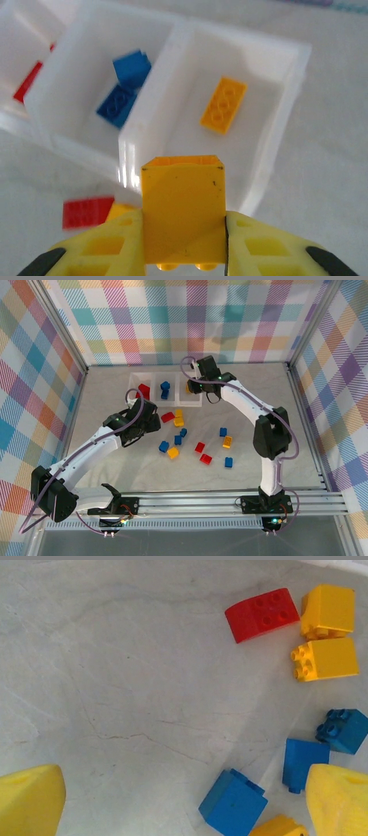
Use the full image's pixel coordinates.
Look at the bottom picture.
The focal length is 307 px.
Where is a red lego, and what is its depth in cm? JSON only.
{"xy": [262, 615], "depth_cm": 25.9}
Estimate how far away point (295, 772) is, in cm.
24.6
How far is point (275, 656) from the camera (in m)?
0.28
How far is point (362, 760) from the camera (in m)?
0.27
